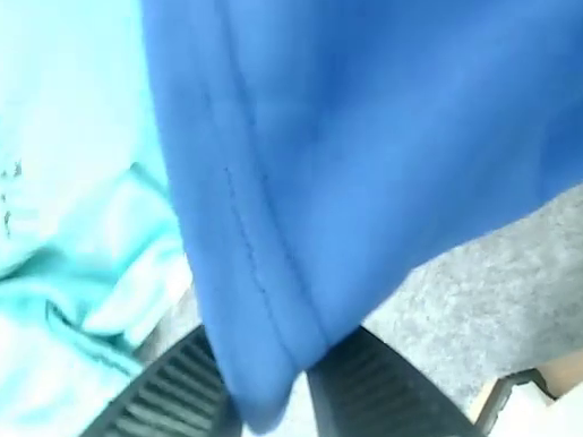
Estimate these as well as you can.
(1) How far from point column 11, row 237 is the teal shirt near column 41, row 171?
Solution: 2.9 cm.
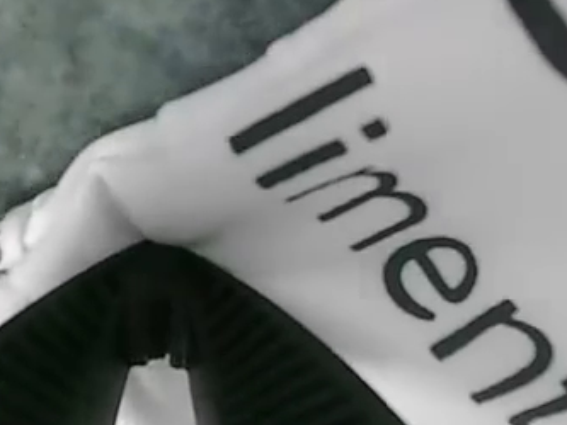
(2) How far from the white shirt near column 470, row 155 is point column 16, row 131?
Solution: 6.3 cm.
